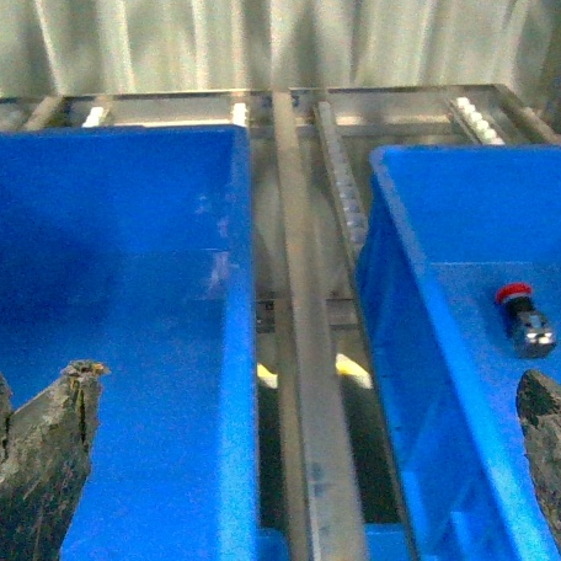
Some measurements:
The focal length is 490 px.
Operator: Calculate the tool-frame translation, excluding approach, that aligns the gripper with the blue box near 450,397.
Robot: right: 107 millimeters, down: 152 millimeters
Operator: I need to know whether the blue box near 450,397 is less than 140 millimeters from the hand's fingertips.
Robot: no
